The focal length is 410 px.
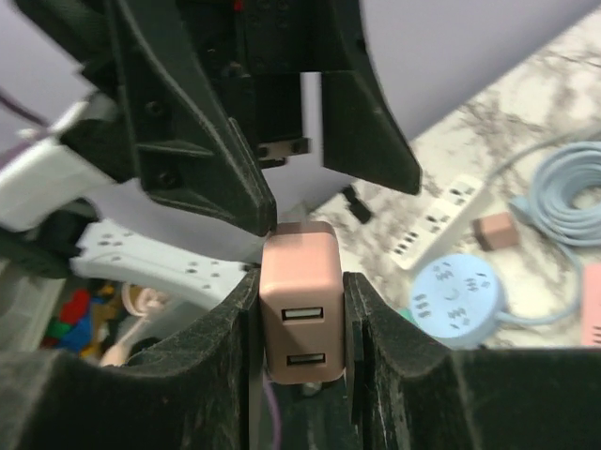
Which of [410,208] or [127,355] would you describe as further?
[127,355]

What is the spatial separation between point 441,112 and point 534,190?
325 millimetres

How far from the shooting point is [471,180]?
53.3 cm

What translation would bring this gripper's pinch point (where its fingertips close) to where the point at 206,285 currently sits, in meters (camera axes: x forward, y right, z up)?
(0.360, -0.118, -0.055)

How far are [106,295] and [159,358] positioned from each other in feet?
8.90

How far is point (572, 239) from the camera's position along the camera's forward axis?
1.349ft

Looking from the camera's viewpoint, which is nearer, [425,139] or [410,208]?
[410,208]

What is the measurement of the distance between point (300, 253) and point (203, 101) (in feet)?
0.22

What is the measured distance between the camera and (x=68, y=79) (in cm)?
62.8

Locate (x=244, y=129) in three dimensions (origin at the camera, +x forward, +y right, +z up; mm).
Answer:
(204, -27, 47)

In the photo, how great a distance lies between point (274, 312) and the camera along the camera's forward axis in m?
0.12

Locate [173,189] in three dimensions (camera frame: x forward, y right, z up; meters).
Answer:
(0.183, -0.056, 0.015)

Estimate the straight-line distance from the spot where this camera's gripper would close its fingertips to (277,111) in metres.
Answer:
0.11

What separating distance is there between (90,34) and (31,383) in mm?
251

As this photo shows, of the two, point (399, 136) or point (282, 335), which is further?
point (399, 136)

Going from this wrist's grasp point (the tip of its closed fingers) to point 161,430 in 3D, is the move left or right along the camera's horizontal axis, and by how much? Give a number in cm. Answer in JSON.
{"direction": "left", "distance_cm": 2.0}

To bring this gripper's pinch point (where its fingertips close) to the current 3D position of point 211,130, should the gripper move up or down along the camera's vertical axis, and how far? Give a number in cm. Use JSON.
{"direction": "up", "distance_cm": 5.3}

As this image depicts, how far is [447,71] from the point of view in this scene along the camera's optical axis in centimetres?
68.0

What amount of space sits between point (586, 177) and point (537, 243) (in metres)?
0.09

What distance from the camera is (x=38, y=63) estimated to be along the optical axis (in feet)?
2.00

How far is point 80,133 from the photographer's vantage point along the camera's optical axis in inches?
11.97

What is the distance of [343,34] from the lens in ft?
0.63

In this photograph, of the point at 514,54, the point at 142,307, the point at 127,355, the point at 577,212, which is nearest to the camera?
the point at 577,212

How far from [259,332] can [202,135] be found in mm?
82

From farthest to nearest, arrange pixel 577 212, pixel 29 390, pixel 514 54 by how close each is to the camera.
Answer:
pixel 514 54 → pixel 577 212 → pixel 29 390

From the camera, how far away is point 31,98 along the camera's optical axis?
0.64m

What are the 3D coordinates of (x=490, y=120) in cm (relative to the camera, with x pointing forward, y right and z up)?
(61.4, 29.6, 16.3)
